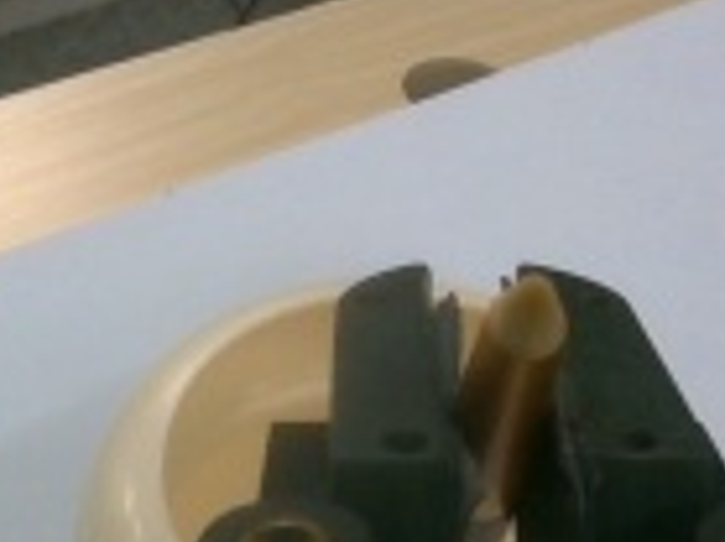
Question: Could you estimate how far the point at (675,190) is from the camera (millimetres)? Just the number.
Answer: 400

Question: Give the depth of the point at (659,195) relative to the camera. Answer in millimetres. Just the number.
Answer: 397

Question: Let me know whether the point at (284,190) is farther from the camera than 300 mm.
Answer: Yes

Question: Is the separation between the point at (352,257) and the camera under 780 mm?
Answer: Yes

